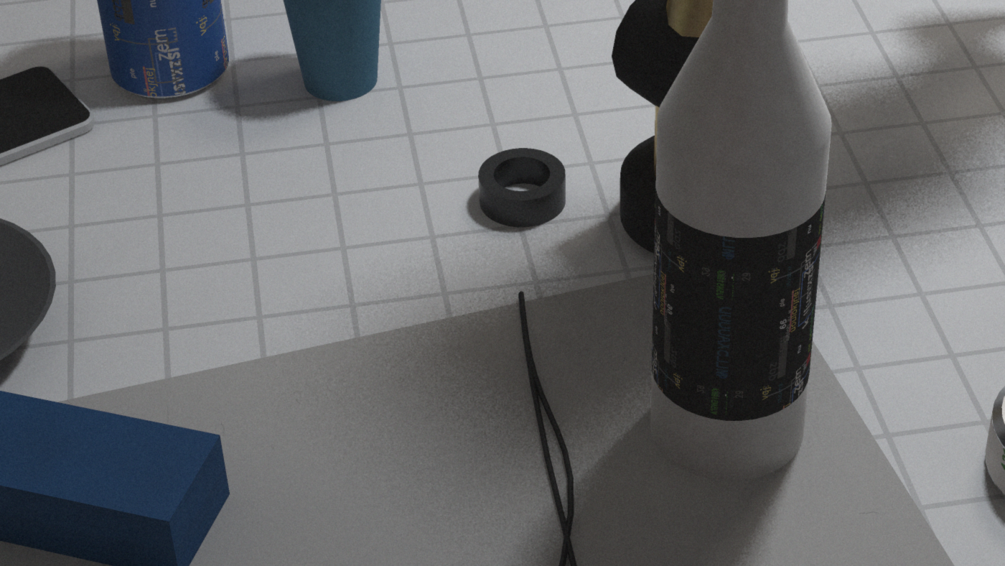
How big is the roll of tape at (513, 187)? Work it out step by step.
Real span: about 4.8 cm
Endpoints: (479, 187), (565, 187)
Apparent span = 565 - 479 = 86 px
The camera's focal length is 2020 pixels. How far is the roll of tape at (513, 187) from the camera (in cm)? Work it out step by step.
Distance from the camera = focal length * real span / apparent span = 2020 * 4.8 / 86 = 112.7 cm
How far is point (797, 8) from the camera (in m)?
1.299
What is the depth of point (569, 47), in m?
1.273
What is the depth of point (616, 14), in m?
1.301
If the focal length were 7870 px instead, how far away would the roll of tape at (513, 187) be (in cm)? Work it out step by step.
Distance from the camera = focal length * real span / apparent span = 7870 * 4.8 / 86 = 439.3 cm
